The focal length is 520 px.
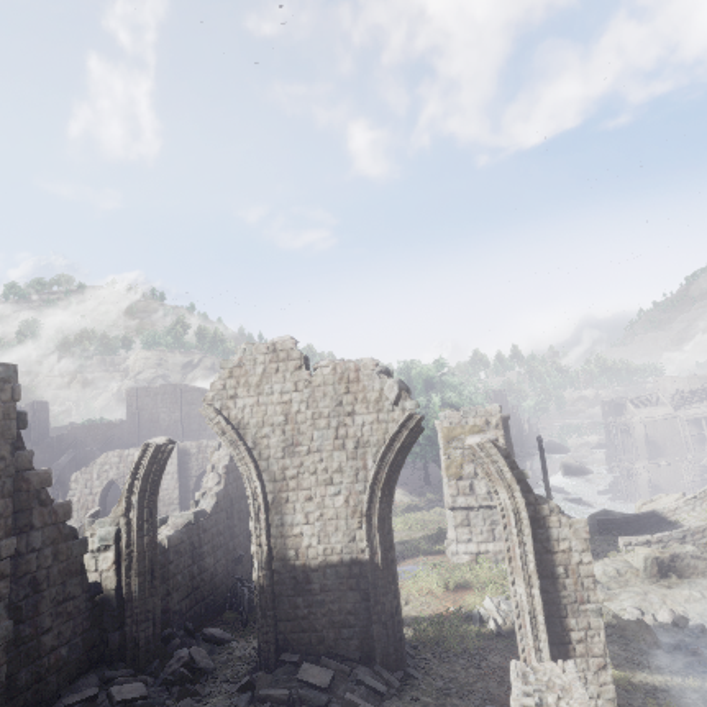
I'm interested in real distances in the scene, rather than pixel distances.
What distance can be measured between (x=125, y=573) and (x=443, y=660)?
25.7ft

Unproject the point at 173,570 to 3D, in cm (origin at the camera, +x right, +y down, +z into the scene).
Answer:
(-539, 645, 1639)

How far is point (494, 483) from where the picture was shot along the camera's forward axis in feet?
39.6

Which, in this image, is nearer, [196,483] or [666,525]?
[666,525]

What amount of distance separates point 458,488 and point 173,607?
11564mm

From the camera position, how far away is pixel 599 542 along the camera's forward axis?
76.7 feet

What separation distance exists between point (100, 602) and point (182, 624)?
14.3ft

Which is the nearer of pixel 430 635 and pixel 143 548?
pixel 143 548

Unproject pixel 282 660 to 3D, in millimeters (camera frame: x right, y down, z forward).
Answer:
(-1551, 6767, 12244)

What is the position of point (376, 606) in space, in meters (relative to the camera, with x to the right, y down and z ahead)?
(0.52, 5.55, 12.05)

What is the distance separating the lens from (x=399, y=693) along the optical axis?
1149 cm

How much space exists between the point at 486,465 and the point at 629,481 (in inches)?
2316

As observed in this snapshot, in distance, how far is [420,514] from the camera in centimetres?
3365

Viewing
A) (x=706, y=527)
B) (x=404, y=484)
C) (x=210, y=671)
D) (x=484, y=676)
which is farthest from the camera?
(x=404, y=484)

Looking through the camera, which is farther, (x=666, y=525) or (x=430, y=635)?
(x=666, y=525)

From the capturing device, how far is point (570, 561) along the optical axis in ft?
37.9

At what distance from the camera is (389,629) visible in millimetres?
12065

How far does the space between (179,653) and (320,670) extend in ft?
12.3

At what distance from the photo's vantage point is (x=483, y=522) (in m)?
21.9

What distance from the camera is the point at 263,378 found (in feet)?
43.2

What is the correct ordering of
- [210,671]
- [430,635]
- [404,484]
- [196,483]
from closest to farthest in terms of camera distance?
[210,671]
[430,635]
[196,483]
[404,484]

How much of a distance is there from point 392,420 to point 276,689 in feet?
19.5

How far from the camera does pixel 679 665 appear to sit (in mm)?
14525
